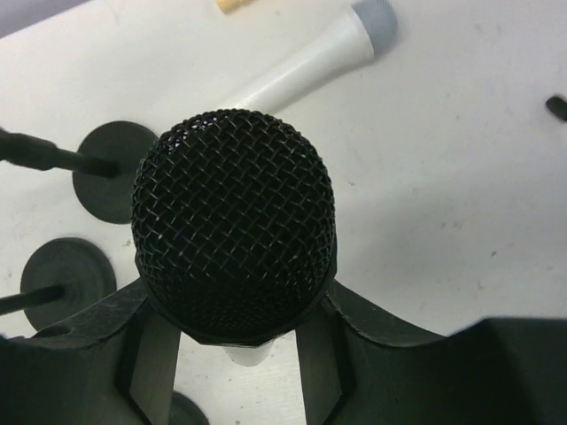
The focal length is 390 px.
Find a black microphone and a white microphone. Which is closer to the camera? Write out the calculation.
Black microphone: at (234, 205), depth ≈ 8.5 cm
White microphone: at (360, 35), depth ≈ 31.8 cm
Comparison: 8.5 < 31.8
Answer: black microphone
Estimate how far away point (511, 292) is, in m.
0.321
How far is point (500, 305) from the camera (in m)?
0.323
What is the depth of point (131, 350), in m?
0.076
